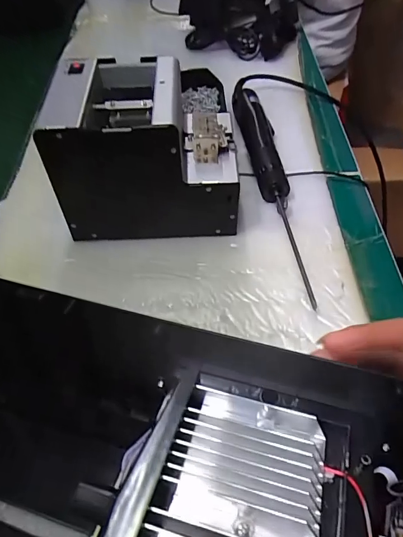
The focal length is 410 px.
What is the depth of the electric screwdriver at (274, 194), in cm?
48.1
